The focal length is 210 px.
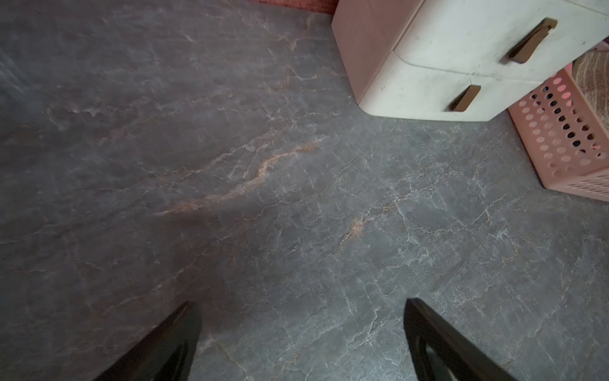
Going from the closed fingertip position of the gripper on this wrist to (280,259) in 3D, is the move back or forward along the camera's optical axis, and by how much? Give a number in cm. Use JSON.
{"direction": "forward", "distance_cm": 9.6}

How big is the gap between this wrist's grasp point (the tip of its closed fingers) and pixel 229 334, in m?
0.099

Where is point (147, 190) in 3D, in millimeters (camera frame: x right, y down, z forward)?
(-135, 2, 185)

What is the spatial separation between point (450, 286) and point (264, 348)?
0.197m

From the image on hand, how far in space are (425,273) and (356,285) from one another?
0.268 ft

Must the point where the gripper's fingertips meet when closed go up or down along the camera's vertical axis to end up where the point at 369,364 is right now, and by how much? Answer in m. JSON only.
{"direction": "down", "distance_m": 0.085}

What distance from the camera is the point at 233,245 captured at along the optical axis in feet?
0.608

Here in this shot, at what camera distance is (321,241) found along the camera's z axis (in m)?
0.208

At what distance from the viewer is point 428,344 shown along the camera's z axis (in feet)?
0.257

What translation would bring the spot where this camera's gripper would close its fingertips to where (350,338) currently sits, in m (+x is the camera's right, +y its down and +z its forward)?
(0.040, 0.068, 0.085)

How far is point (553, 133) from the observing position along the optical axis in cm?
33.2

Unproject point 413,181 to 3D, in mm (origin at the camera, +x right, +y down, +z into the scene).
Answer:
(141, -9, 270)

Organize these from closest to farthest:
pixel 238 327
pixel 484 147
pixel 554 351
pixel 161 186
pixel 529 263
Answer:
pixel 238 327 < pixel 161 186 < pixel 554 351 < pixel 529 263 < pixel 484 147

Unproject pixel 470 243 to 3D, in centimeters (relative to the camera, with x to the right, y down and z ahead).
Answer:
(20.1, 6.2, 25.5)

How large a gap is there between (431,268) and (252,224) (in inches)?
7.63

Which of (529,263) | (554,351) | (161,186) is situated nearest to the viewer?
(161,186)

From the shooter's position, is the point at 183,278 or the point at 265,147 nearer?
the point at 183,278

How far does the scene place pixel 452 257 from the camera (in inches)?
9.46

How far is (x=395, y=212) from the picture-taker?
244 mm

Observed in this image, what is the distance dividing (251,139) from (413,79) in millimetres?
201

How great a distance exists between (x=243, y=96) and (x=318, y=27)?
0.198 meters

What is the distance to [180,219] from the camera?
0.183 meters

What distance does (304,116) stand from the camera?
0.872 ft

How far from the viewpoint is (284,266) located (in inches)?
7.44

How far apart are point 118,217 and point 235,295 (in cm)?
11.2

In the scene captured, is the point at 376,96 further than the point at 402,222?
Yes

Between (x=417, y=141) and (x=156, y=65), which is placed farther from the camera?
(x=417, y=141)
